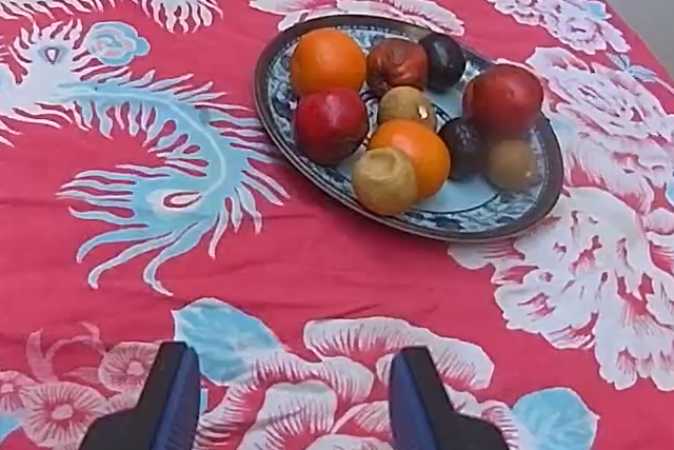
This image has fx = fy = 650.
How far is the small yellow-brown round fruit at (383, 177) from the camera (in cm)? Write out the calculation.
True size ≈ 2.3 cm
Edge pixels: (379, 149), (390, 213)
Size in the image = √((390 - 379)² + (213 - 149)²) = 65 px
Distance = focal length · true size / size in the image = 650 · 2.3 / 65 = 23.0 cm
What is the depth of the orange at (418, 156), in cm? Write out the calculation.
True size ≈ 3.3 cm
Edge pixels: (384, 123), (444, 181)
Size in the image = √((444 - 384)² + (181 - 123)²) = 83 px
Distance = focal length · true size / size in the image = 650 · 3.3 / 83 = 25.8 cm
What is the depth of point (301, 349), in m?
0.209
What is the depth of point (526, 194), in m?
0.276
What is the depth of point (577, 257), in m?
0.267
